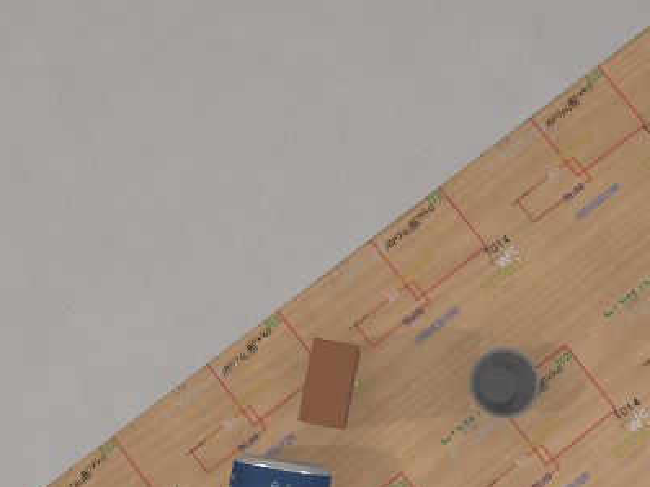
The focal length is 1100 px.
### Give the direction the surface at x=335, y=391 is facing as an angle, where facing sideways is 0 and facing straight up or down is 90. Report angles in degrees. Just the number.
90

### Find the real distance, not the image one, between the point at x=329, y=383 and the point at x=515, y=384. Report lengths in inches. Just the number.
6.6

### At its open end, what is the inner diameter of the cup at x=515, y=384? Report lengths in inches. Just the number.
1.9

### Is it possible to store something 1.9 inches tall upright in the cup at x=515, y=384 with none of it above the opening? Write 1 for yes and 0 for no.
0

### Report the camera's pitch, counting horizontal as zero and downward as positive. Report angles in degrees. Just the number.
81

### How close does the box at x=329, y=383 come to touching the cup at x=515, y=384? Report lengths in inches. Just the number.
3.3

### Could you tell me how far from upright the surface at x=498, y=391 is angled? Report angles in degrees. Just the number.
89

